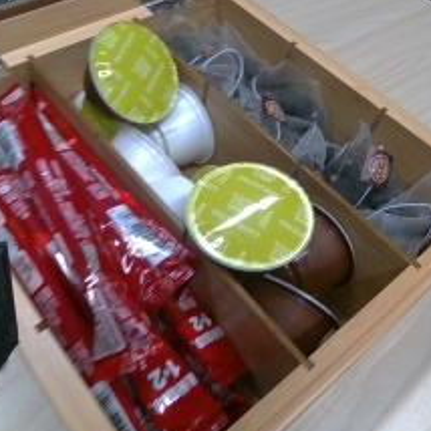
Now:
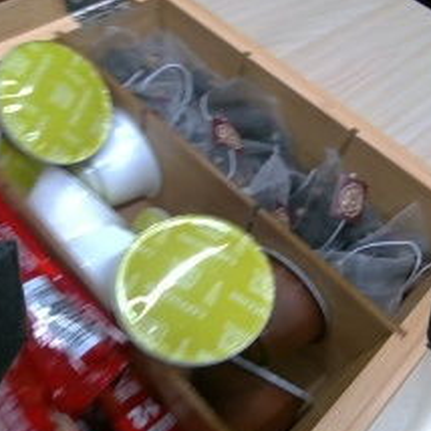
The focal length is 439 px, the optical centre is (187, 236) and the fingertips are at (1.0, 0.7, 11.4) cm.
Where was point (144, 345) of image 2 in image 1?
[211, 254]
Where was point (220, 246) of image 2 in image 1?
[271, 186]
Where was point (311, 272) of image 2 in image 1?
[343, 220]
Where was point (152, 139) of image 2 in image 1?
[209, 110]
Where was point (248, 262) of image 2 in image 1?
[294, 199]
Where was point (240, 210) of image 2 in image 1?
[285, 167]
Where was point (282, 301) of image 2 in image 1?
[318, 241]
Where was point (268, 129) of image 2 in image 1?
[309, 108]
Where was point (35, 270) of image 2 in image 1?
[119, 200]
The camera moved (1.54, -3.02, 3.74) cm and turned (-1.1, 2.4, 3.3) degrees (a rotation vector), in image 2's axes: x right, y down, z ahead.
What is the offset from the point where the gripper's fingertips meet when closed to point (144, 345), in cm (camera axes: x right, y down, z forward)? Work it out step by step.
Match in image 1: (211, 254)
Lens distortion: small
Corrected for the turn = (211, 254) rotated by (1.1, -2.4, -3.3) degrees = (193, 245)
Shift in y = 245 − 345 = -100 px
Pixels from centre = 245 − 236 = 9 px
Depth = (focal length × move down − pixels from centre × move ahead) ÷ shift = (439 × (-3.02) − 9 × 3.74) ÷ (-100) = (-1325.78 − 33.66) ÷ (-100) = -1359.44 ÷ (-100) = 13.6 cm
Right of the camera = (x − centre x) × depth ÷ focal length = (144 − 187) × 13.6 ÷ 439 = -1.3 cm
Down from the camera = (y − centre y) × depth ÷ focal length = (345 − 236) × 13.6 ÷ 439 = 3.4 cm
Offset = (right, down, depth) − fingertips = (-1.3, 3.4, 13.6) − (1.0, 0.7, 11.4) = (-2.3, 2.7, 2.2) cm
If I closed now, would that point be between the fingertips? no
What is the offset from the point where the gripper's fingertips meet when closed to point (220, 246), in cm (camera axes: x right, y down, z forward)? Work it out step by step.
Match in image 1: (271, 186)
Lens distortion: small
Corrected for the turn = (271, 186) rotated by (1.1, -2.4, -3.3) degrees = (249, 174)
Shift in y = 174 − 246 = -72 px
Pixels from centre = 174 − 236 = -62 px
Depth = (focal length × move down − pixels from centre × move ahead) ÷ shift = (439 × (-3.02) − (-62) × 3.74) ÷ (-72) = (-1325.78 − (-231.88)) ÷ (-72) = -1093.9 ÷ (-72) = 15.2 cm
Right of the camera = (x − centre x) × depth ÷ focal length = (220 − 187) × 15.2 ÷ 439 = 1.1 cm
Down from the camera = (y − centre y) × depth ÷ focal length = (246 − 236) × 15.2 ÷ 439 = 0.3 cm
Offset = (right, down, depth) − fingertips = (1.1, 0.3, 15.2) − (1.0, 0.7, 11.4) = (0.1, -0.4, 3.8) cm
If I closed now, would that point be between the fingertips? no
